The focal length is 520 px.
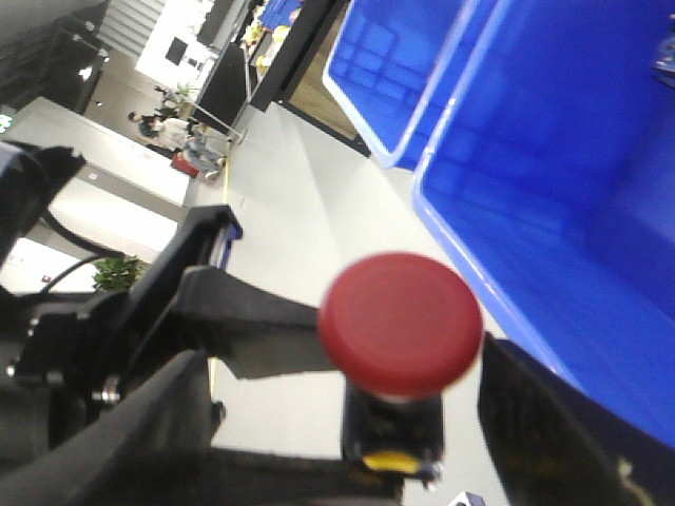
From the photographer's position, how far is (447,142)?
0.387 meters

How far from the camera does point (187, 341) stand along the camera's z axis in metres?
0.184

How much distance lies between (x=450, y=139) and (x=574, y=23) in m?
0.112

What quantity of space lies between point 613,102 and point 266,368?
1.135ft

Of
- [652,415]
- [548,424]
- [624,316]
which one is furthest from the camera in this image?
[624,316]

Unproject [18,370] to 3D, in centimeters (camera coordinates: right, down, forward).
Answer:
(-9.2, 3.8, 15.3)

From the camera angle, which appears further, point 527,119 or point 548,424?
point 527,119

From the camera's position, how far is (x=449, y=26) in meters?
0.800

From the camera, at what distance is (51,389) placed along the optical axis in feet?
0.506

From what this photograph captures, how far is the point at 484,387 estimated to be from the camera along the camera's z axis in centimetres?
11.2

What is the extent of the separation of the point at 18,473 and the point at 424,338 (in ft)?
0.257

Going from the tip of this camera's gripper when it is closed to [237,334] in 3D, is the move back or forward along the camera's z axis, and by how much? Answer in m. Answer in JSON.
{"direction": "forward", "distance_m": 0.061}

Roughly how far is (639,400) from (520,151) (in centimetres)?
22.4

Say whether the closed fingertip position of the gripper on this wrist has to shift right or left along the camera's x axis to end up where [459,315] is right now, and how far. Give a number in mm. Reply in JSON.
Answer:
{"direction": "right", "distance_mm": 26}

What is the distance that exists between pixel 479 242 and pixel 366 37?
0.567m

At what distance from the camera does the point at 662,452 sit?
0.071 meters

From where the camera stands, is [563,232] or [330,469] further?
[563,232]

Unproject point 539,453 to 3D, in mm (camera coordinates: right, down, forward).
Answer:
(34, 36, 88)

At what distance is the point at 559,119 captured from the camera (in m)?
0.395

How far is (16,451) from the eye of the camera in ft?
0.518

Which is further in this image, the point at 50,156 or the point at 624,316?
the point at 624,316

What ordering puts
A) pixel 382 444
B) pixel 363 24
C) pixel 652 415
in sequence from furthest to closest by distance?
1. pixel 363 24
2. pixel 652 415
3. pixel 382 444

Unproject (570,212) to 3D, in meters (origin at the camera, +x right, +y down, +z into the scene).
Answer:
(0.196, -0.024, 0.434)

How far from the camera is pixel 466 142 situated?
15.34 inches

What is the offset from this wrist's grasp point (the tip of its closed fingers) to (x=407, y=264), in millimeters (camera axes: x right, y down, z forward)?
(15, -26, 14)

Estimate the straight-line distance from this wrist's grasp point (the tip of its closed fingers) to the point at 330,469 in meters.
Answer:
0.043

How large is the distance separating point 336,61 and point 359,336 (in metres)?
0.762
